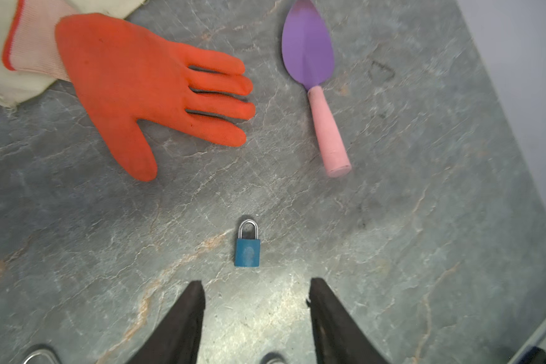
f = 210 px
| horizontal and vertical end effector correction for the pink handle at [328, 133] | 3.3 inches right, 0.8 inches up |
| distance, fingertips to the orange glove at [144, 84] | 7.4 inches |
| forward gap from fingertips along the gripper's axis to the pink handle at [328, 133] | 6.3 inches |
